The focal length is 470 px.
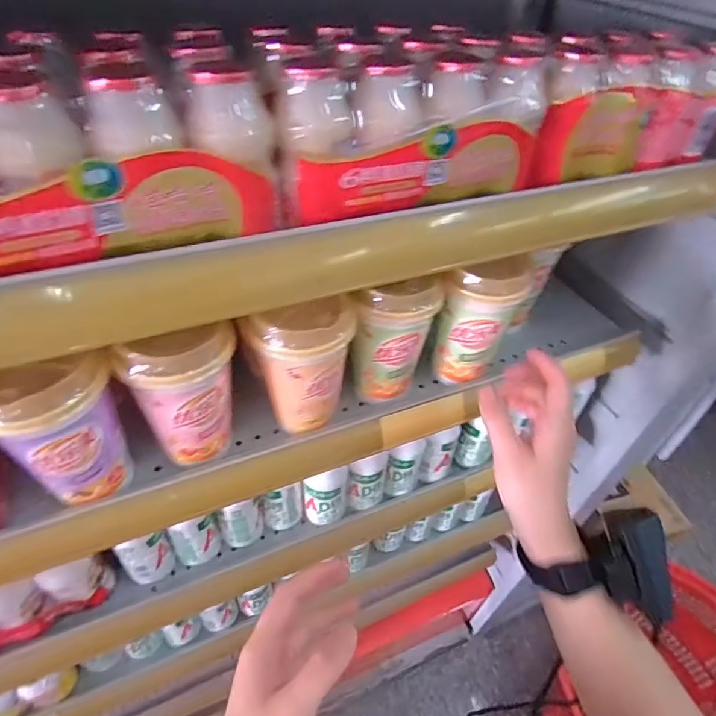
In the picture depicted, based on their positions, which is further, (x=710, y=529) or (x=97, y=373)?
(x=710, y=529)

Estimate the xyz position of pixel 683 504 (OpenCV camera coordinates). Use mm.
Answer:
(1202, 543, 1742)

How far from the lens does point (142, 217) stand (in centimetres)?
23.5

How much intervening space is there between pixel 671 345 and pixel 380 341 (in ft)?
1.29

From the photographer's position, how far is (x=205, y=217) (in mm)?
248

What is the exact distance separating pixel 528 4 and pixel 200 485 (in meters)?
0.65

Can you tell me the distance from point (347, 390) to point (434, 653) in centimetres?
103.5

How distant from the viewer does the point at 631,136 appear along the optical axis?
33.3cm

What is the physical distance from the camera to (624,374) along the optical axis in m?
0.64

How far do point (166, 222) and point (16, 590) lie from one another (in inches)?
15.64

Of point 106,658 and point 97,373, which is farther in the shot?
point 106,658

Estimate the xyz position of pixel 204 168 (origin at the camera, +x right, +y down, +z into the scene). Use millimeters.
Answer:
(-76, -93, 232)

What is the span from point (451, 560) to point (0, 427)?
2.180ft

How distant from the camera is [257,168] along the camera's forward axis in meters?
0.25

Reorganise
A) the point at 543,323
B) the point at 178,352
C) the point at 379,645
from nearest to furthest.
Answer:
the point at 178,352
the point at 543,323
the point at 379,645

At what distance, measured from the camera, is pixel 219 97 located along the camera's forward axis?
0.23m

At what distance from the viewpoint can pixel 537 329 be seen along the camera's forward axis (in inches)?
21.78

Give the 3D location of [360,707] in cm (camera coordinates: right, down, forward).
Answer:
(0.5, 84.7, 114.3)

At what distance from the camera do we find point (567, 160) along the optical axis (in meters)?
0.33

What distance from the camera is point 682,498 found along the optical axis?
1.75 metres

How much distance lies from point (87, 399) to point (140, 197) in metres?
0.14

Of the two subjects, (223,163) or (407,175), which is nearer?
(223,163)

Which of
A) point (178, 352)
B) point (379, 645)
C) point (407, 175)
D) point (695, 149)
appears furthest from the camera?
point (379, 645)
